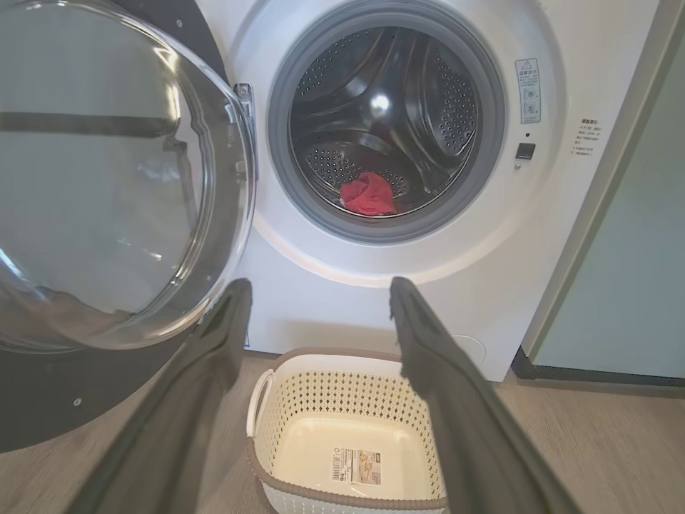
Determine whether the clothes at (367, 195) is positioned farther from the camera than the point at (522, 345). No
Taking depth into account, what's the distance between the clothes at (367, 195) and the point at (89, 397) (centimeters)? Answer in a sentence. Measured point to point, the clothes at (367, 195) and the point at (89, 397) are 43.4 centimeters apart.
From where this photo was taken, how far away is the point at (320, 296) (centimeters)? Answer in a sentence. Measured from the camera, the point at (320, 296) is 64.4 centimeters away.
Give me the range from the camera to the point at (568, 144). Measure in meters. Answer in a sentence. Relative to the camera, the point at (568, 144) sits at a depth of 0.455 meters.
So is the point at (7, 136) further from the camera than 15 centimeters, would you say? Yes
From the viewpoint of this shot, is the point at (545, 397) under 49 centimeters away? No
